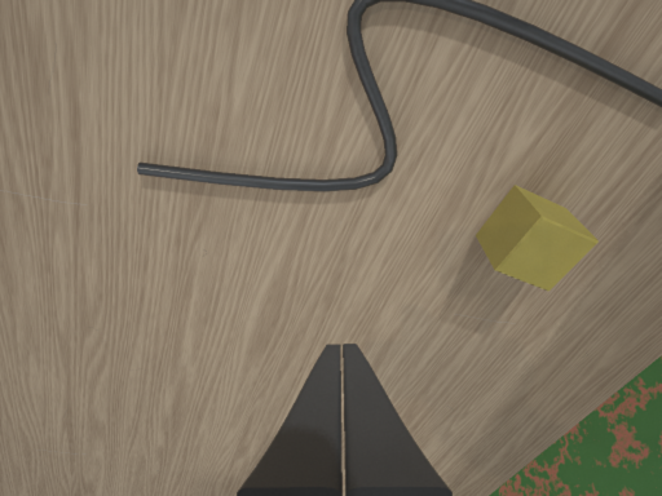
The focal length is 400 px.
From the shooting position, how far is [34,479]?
43.0 centimetres

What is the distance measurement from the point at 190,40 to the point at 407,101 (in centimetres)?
11.0

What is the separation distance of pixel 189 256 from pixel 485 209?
18.9 centimetres

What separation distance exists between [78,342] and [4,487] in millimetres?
284

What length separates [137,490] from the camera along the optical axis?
0.443 metres

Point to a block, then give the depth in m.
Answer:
(534, 239), 0.208 m

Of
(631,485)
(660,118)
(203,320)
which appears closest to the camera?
(660,118)

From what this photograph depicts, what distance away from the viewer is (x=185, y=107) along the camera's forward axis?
20.7cm

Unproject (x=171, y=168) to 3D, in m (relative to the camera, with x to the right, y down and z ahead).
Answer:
(-0.088, -0.044, 0.220)

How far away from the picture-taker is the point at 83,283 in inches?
10.78

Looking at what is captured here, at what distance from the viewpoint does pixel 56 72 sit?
0.197 m

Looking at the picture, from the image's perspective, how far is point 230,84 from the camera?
0.200 meters

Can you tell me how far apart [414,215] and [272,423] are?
24.5cm

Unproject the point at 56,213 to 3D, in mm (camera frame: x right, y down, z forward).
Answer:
(-167, -21, 243)

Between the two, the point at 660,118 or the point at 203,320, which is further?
the point at 203,320

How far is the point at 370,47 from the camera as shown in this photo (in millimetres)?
191

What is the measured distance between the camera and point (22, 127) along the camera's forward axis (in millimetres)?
213

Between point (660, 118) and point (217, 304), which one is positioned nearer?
point (660, 118)
